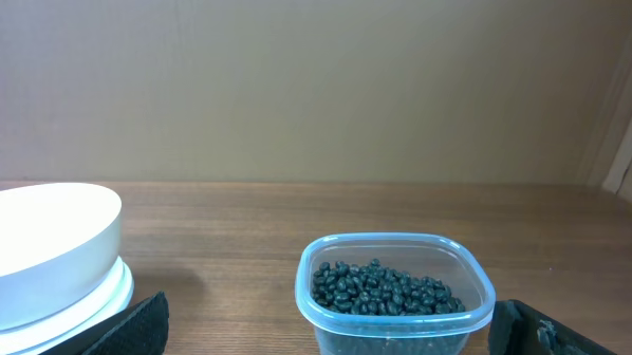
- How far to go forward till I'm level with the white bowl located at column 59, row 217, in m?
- About 0.244 m.
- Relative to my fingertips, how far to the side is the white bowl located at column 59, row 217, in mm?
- Estimate: 296 mm left.
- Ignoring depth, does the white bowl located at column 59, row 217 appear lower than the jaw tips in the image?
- No.
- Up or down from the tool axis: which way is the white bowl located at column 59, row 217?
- The gripper should go down.
